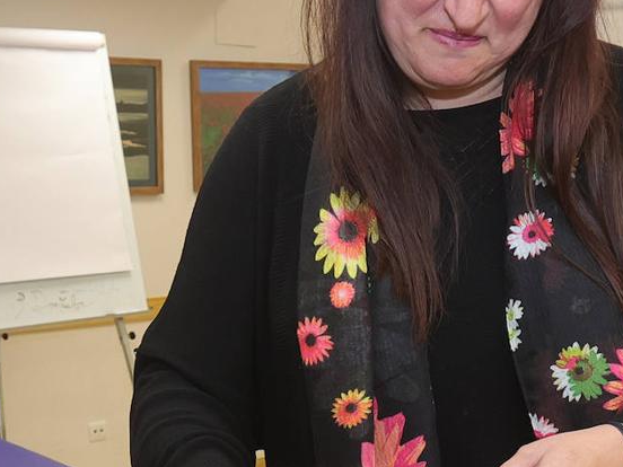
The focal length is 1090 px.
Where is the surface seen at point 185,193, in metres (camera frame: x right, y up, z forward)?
(-0.56, 0.18, 4.82)

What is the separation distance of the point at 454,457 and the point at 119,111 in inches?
149

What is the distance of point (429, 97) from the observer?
40.1 inches

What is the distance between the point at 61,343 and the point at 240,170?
3573 millimetres

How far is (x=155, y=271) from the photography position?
4.77 meters

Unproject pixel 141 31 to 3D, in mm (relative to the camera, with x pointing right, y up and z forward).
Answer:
(-720, 857, 4639)

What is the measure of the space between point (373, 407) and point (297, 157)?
9.8 inches

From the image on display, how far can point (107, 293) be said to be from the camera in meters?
3.78

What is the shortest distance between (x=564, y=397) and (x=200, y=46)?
4.10 meters

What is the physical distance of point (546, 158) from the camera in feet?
3.11

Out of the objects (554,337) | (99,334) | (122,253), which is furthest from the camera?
(99,334)

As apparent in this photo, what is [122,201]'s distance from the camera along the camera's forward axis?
3.85 m

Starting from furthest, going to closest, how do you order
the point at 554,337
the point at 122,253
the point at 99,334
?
the point at 99,334, the point at 122,253, the point at 554,337

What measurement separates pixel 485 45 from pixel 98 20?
381 centimetres

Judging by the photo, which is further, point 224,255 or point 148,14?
point 148,14

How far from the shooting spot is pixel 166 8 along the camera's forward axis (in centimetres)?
471

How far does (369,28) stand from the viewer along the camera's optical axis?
98cm

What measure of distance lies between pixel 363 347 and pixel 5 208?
9.25 feet

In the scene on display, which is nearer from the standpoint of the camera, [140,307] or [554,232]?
[554,232]

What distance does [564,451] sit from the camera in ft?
2.61

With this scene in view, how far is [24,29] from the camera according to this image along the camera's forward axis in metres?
3.72

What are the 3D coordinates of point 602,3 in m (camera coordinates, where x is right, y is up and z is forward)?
(0.26, 0.21, 0.98)

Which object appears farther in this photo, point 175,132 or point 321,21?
point 175,132
